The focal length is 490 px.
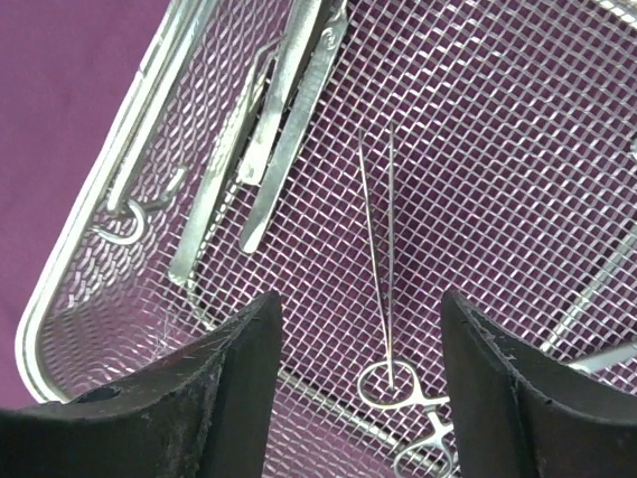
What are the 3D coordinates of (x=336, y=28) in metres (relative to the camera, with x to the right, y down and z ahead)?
(0.008, -0.085, 0.196)

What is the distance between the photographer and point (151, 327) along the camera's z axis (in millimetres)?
236

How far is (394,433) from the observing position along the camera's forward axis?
230mm

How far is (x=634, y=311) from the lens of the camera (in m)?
0.197

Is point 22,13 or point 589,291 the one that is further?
point 22,13

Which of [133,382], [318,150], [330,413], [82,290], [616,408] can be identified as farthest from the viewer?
[330,413]

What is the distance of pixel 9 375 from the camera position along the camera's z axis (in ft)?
0.876

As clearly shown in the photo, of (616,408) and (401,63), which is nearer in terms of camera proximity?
(616,408)

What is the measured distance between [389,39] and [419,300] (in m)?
0.112

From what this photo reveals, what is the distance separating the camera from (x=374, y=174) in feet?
0.680

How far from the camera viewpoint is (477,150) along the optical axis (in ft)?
0.638

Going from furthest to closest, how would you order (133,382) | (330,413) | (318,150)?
(330,413)
(318,150)
(133,382)

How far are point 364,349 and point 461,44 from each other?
0.457 feet

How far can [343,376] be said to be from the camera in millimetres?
226

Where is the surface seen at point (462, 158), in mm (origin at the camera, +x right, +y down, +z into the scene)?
(61, -34, 198)

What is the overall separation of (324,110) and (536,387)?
6.15 inches

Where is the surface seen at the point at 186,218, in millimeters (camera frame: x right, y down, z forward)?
(-58, -9, 225)

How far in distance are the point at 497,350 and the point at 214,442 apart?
0.056 metres

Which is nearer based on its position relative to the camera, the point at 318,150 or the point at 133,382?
the point at 133,382

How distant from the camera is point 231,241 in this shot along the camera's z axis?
0.744 feet

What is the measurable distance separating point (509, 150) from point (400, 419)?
134 millimetres

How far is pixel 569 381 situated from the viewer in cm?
7.8

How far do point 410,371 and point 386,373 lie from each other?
11mm
